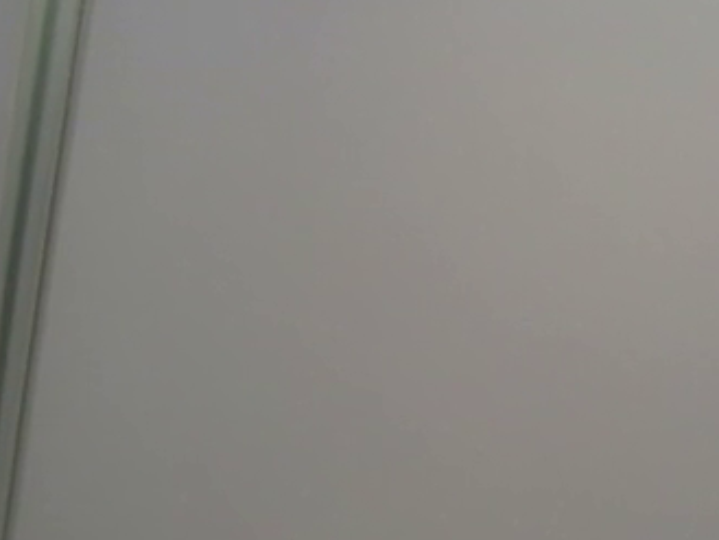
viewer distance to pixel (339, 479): 70 cm
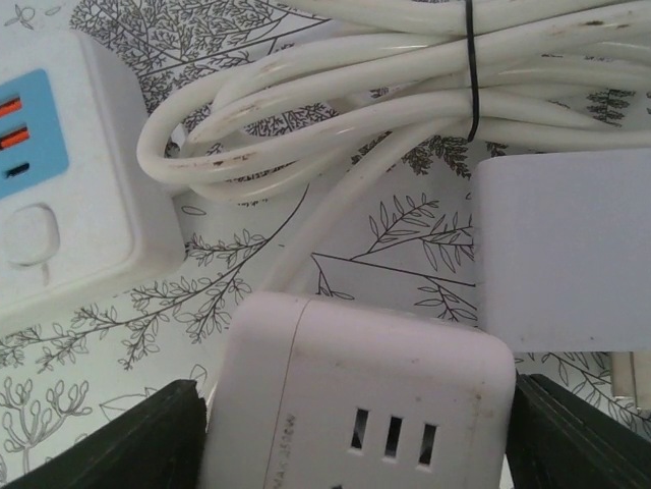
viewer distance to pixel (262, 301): 9 cm
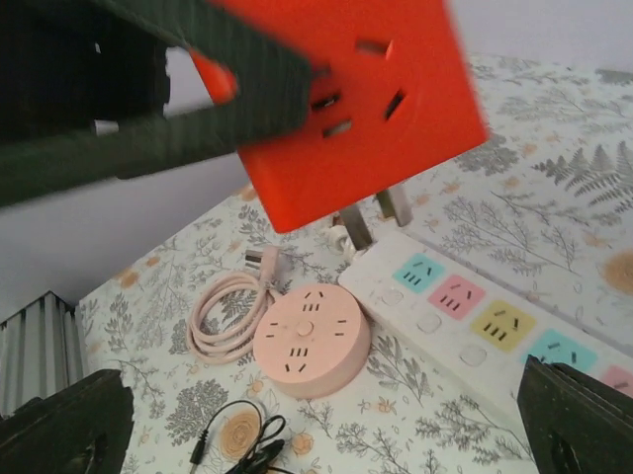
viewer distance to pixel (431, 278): 35 cm
